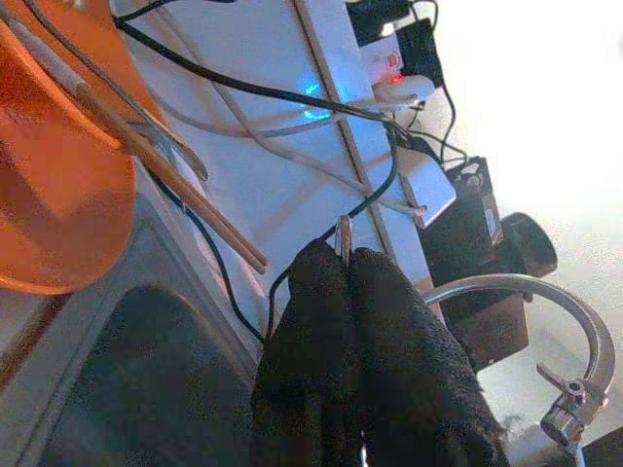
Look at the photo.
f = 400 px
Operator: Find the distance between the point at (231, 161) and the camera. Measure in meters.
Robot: 0.395 meters
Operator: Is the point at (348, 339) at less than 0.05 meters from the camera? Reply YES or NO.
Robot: NO
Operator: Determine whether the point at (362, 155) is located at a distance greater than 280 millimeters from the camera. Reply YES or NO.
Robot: YES
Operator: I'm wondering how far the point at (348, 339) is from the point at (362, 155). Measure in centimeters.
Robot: 35.4 centimeters
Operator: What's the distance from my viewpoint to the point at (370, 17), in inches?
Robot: 16.3 inches
